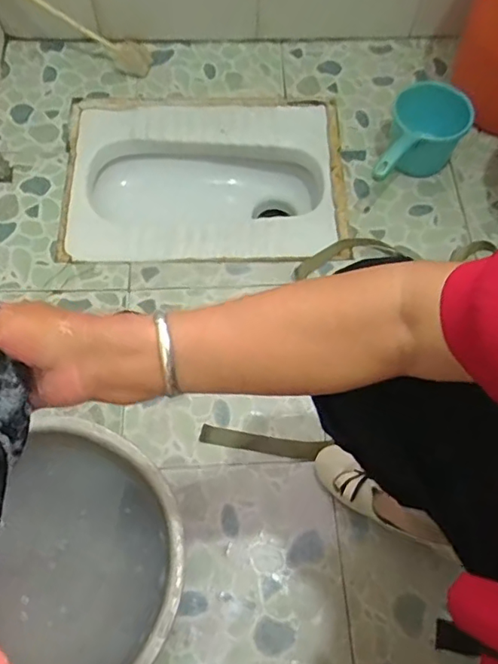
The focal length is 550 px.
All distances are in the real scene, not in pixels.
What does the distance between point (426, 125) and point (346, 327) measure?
820mm

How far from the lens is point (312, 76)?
3.858 ft

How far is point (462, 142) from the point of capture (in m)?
1.03

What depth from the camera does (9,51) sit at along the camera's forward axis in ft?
3.74

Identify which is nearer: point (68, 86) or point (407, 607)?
point (407, 607)

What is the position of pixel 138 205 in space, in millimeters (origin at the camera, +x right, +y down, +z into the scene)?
(-209, -239, 1039)

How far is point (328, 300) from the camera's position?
1.130 ft

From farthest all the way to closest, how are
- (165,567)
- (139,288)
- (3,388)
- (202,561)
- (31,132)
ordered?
(31,132) → (139,288) → (202,561) → (165,567) → (3,388)

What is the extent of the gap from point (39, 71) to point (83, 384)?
3.370 feet

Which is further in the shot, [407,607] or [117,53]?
[117,53]

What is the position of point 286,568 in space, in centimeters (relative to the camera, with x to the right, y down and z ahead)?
(5.1, 31.8, 73.6)

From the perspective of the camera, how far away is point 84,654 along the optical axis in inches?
24.60

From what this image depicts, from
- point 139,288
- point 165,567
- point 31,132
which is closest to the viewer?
point 165,567

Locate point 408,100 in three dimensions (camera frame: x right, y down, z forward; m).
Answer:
(0.287, -0.416, 0.993)

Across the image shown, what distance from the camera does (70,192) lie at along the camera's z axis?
3.316 ft

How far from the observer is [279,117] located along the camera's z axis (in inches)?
42.22

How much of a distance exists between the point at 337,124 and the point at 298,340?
34.48 inches

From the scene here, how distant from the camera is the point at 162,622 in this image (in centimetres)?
60.2

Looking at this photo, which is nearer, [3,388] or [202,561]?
[3,388]

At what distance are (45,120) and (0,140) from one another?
0.10 metres

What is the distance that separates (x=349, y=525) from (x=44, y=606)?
40.3 centimetres

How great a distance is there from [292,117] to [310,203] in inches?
6.89

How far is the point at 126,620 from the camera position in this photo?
64.1cm
